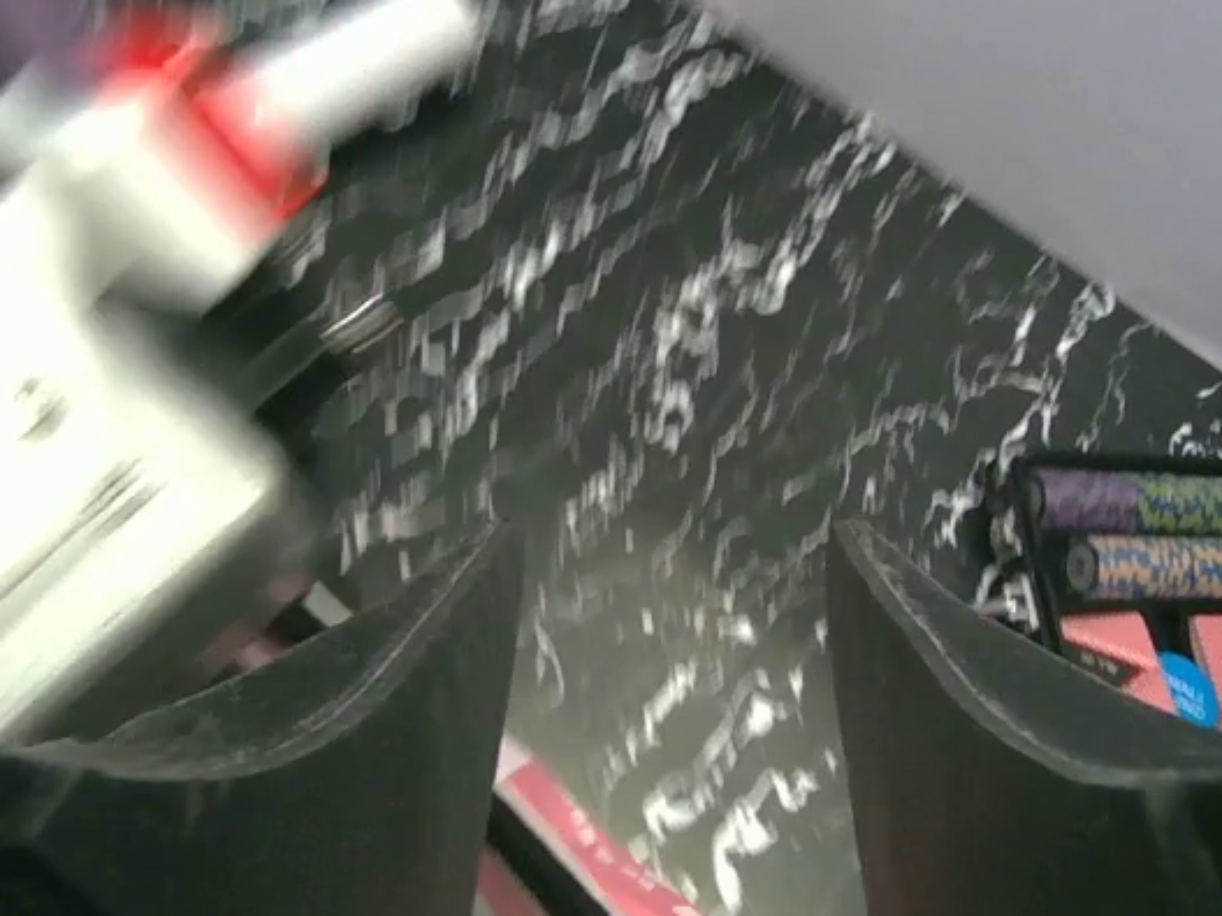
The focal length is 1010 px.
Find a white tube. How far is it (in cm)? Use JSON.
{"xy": [390, 42], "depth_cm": 65.2}
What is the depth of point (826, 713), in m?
0.563
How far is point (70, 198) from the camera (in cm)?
8.5
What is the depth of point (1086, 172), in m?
0.733
